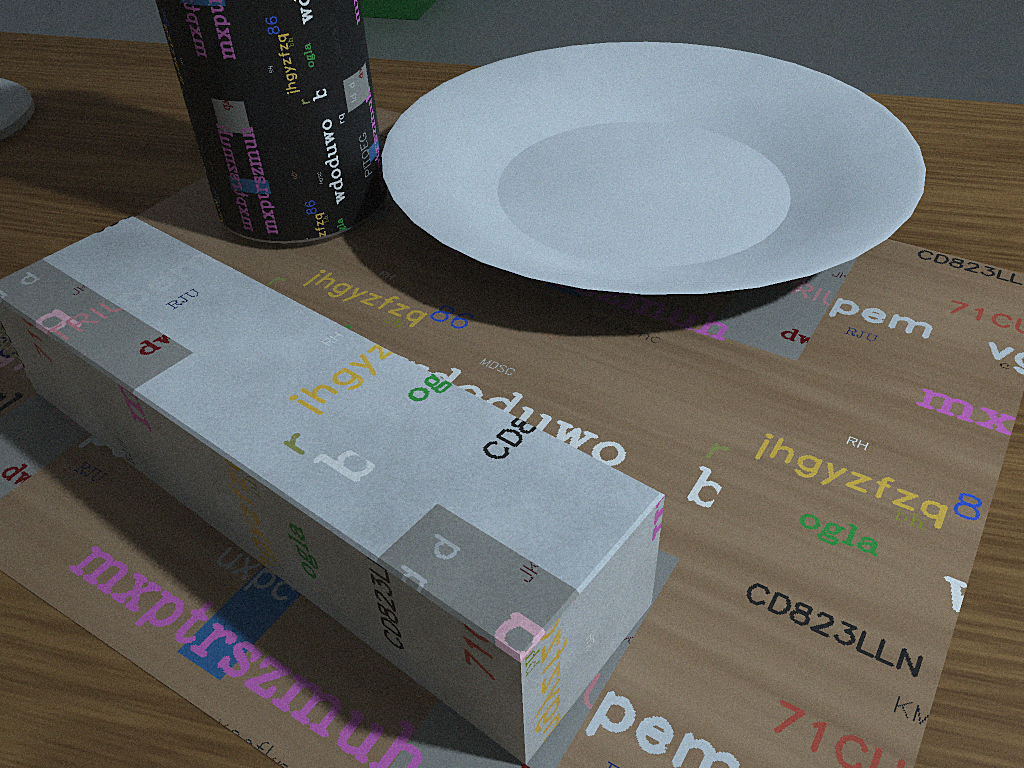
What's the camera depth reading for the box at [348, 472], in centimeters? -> 18.6 centimeters
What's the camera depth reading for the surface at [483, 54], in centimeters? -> 268.0 centimeters
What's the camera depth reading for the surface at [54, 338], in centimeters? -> 22.5 centimeters
